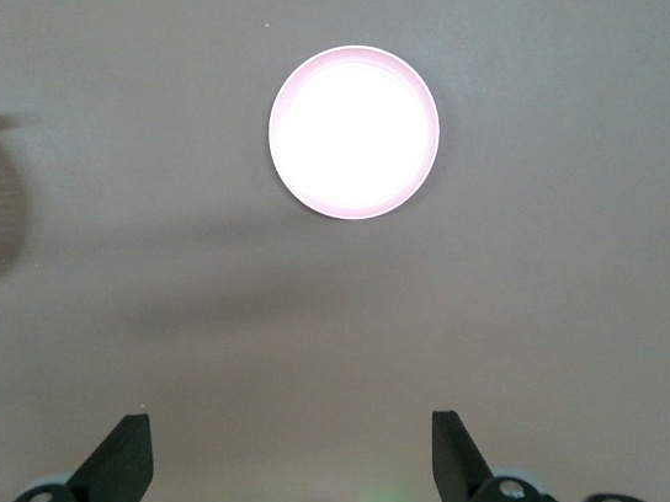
How wide must the gripper open to fit around the pink plate (centimetres)? Leave out the unit.
=> 19.7
The pink plate — depth (centimetres)? Leave out the unit.
=> 56.0
